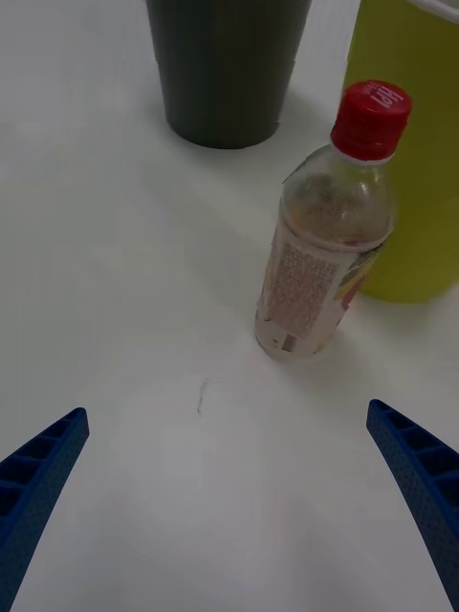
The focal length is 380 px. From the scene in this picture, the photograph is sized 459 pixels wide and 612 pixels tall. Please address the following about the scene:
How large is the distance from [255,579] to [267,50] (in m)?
0.472

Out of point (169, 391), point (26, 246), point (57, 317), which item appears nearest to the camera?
point (169, 391)

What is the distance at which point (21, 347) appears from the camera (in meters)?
0.305

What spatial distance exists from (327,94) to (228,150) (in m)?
0.210

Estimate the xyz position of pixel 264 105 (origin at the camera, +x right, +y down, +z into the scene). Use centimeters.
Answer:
(4.7, -24.8, 45.5)

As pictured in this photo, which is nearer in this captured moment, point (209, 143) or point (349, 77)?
point (349, 77)

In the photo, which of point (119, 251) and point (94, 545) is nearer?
point (94, 545)

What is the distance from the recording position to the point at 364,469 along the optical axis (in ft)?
0.907

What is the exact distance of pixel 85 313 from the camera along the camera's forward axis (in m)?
0.330

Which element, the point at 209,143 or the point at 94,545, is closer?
the point at 94,545

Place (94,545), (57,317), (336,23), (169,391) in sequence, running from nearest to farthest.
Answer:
(94,545) → (169,391) → (57,317) → (336,23)

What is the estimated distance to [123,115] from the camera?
20.31 inches

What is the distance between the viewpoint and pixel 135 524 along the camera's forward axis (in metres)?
0.241

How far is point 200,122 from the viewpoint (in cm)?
46.0

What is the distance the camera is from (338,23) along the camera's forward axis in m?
0.698

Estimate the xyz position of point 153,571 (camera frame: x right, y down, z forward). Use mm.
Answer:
(-44, 161, 228)

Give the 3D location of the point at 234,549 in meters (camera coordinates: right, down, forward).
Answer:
(0.006, 0.155, 0.239)

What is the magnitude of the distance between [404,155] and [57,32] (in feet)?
2.248

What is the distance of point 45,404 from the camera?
0.922ft

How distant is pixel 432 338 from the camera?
0.344 meters

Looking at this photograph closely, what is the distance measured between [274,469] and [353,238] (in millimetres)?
172

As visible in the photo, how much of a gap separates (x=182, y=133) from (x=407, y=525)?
18.88 inches

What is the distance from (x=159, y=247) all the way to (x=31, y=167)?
0.198 m
